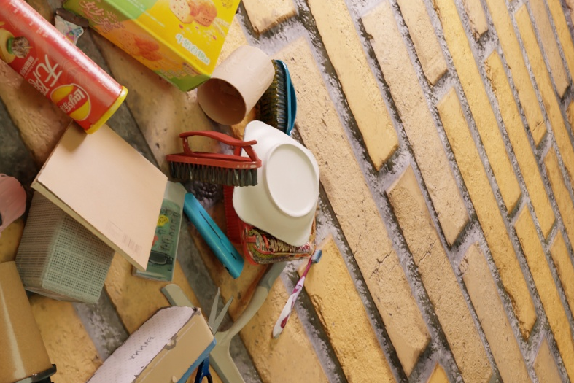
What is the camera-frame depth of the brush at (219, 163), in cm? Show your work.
Edges: (167, 155), (260, 166)
True size across the view ≈ 12.9 cm
Apparent size = sqrt((260 - 167)^2 + (166 - 155)^2) = 94 px
Focal length ≈ 670 px
Distance = focal length * true size / apparent size = 670 * 12.9 / 94 = 91.9 cm
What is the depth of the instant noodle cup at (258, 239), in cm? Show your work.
Edges: (225, 215), (315, 251)
True size across the view ≈ 14.8 cm
Apparent size = sqrt((315 - 225)^2 + (251 - 215)^2) = 97 px
Distance = focal length * true size / apparent size = 670 * 14.8 / 97 = 102.2 cm
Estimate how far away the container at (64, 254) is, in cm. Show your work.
Edges: (54, 203), (26, 290)
True size across the view ≈ 10.4 cm
Apparent size = sqrt((54 - 26)^2 + (290 - 203)^2) = 91 px
Distance = focal length * true size / apparent size = 670 * 10.4 / 91 = 76.6 cm
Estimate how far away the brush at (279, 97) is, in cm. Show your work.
Edges: (282, 61), (260, 121)
True size across the view ≈ 10.5 cm
Apparent size = sqrt((282 - 260)^2 + (121 - 61)^2) = 64 px
Distance = focal length * true size / apparent size = 670 * 10.5 / 64 = 109.9 cm
